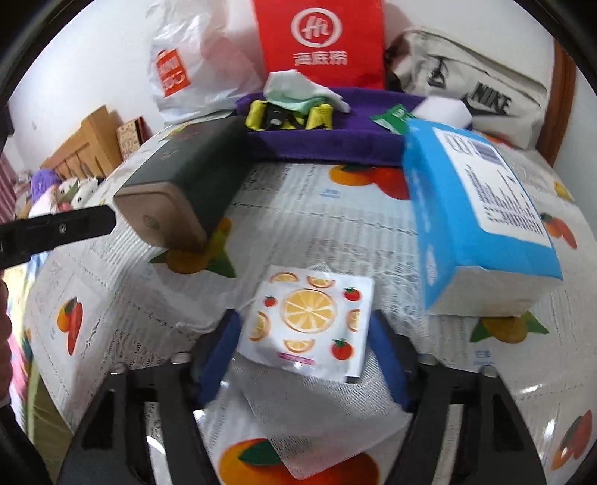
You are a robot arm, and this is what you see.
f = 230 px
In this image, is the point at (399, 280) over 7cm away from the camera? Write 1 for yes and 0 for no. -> 1
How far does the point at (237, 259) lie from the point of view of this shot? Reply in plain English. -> Depth: 16.0cm.
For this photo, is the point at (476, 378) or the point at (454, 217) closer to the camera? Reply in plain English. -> The point at (476, 378) is closer to the camera.
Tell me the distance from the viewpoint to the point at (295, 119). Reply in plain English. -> It's 24.8cm away.
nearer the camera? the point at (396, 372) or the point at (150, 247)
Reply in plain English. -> The nearer one is the point at (396, 372).
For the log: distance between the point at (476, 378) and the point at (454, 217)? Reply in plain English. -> Just about 7.4cm.
